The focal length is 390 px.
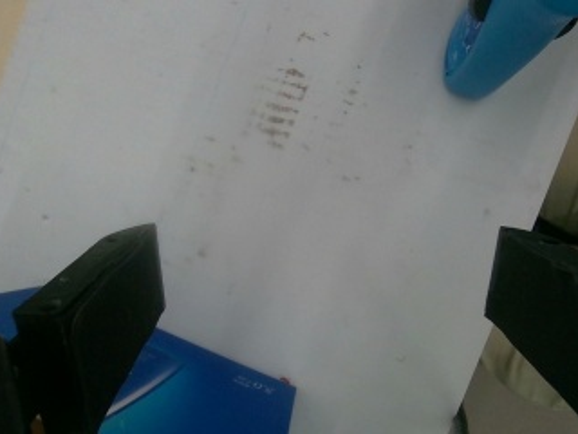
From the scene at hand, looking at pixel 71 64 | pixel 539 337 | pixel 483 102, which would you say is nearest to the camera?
pixel 539 337

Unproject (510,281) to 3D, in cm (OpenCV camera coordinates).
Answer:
(5.0, 1.5, 8.9)

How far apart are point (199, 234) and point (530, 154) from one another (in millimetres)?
293

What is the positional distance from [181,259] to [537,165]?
31.9cm

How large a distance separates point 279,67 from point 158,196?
0.524 feet

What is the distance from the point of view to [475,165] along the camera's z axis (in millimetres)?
334

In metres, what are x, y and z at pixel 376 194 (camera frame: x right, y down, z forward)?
(0.076, -0.020, 0.341)

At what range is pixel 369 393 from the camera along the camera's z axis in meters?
0.341

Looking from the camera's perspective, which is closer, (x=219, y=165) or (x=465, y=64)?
(x=465, y=64)

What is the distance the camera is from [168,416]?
23.4 cm

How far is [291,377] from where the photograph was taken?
1.134ft

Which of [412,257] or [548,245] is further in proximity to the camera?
[412,257]

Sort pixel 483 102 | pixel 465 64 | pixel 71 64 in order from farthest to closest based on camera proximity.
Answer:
pixel 71 64 → pixel 483 102 → pixel 465 64

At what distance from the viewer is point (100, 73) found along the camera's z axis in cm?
36.2

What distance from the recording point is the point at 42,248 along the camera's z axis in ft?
1.197

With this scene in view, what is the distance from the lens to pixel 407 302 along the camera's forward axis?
13.32 inches

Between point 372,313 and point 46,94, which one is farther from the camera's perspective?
point 46,94

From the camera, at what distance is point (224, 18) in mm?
352

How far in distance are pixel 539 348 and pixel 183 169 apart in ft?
1.049

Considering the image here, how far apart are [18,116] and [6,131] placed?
1.9 centimetres

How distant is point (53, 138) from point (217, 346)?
0.249 meters

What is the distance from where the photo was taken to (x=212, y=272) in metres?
0.352

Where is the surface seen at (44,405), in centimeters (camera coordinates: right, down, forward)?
(-4.1, 3.1, 6.4)
